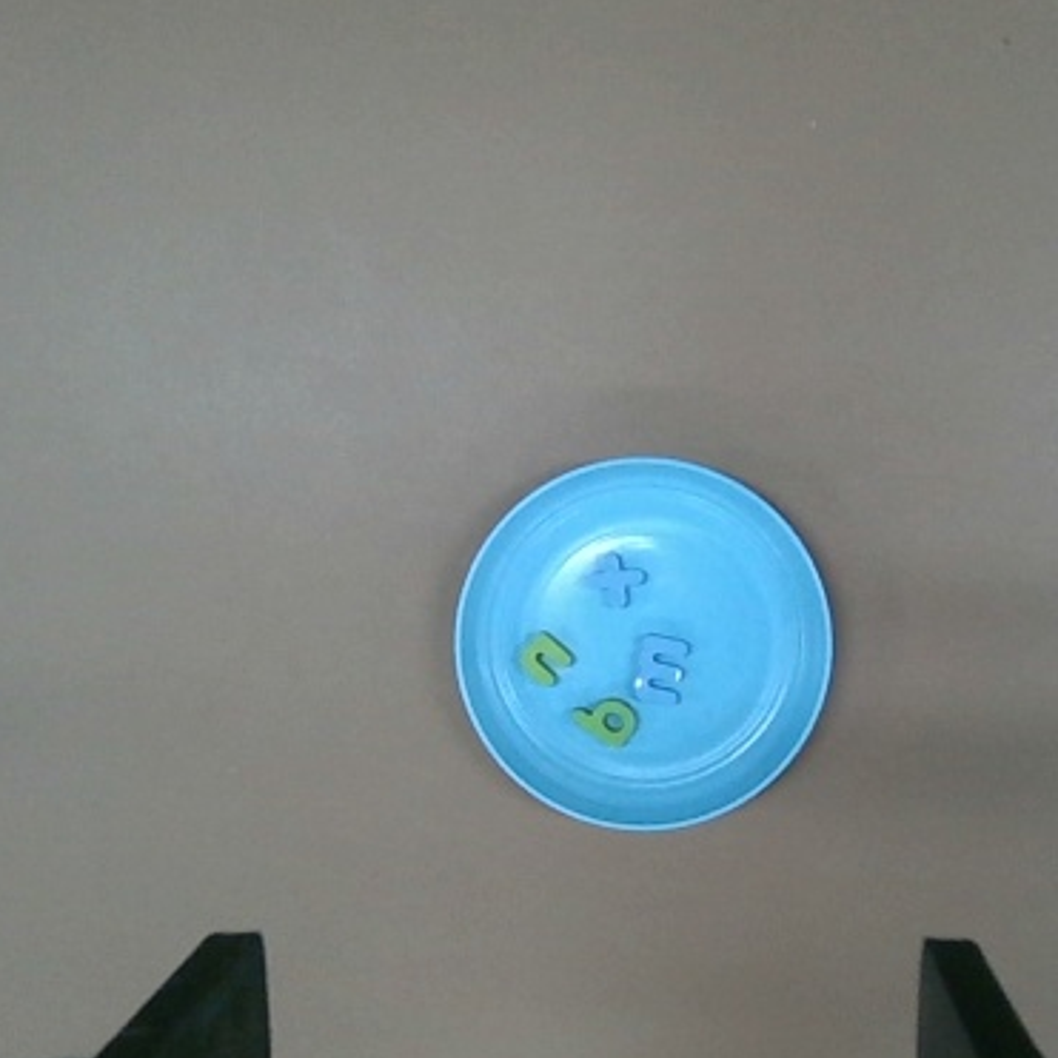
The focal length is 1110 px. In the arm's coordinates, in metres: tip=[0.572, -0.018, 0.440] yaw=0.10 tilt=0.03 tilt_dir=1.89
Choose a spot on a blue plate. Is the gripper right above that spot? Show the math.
Blue plate: at (643, 614)
Going straight down, the gripper lands at: (649, 645)
Offset right in the image ~ -0.003 m
Offset up in the image ~ 0.017 m
Image right, in the arm's axes = (cos(yaw), sin(yaw)) = (cos(0.10), sin(0.10)) = (0.995, 0.100)
Image up, in the arm's axes = (-sin(yaw), cos(yaw)) = (-0.100, 0.995)
Move = offset right * image right + offset up * image up = -0.003 * (0.995, 0.100) + 0.017 * (-0.100, 0.995) = (-0.005, 0.017) m
Goal = tip + move = (0.572, -0.018) + (-0.005, 0.017) = (0.567, -0.001) m
Length of the move = sqrt((-0.005)**2 + 0.017**2) = 0.018 m
Lined up (within 0.02 m)? 0.018 < 0.02, so yes
